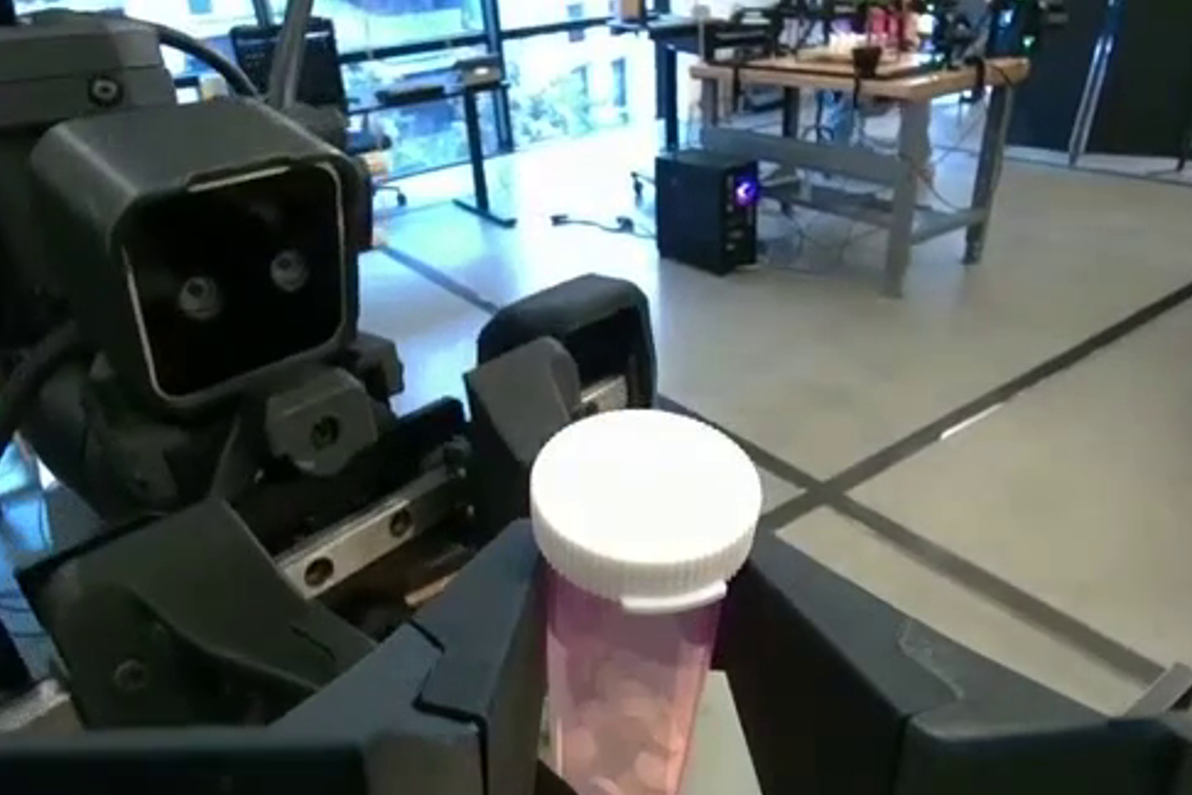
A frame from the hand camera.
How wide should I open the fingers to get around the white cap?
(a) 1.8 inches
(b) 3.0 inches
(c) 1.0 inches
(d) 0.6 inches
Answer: (c)
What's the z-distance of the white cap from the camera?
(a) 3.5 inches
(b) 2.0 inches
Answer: (a)
